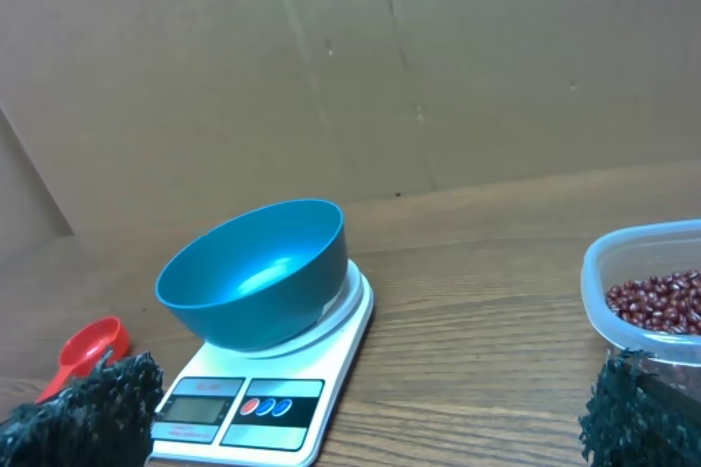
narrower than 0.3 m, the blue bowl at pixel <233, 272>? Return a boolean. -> true
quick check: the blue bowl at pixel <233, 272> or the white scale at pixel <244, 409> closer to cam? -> The white scale sits closer.
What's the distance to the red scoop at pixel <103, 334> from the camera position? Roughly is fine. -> The depth is 49 cm.
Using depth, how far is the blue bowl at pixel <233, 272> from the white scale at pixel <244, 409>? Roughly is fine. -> Straight line: 16 cm.
